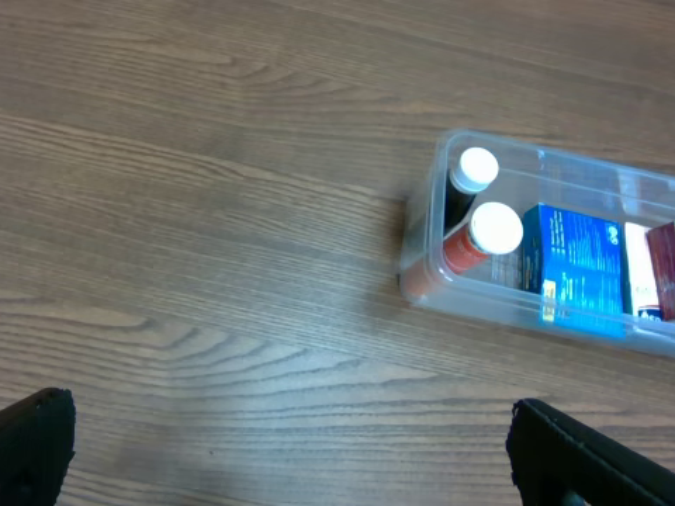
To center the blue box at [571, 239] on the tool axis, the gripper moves 258 millimeters to the right and 99 millimeters down.
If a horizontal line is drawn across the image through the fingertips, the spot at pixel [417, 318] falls above it.
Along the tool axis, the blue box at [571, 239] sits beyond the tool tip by 310 millimeters.
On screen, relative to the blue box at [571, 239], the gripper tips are lower.
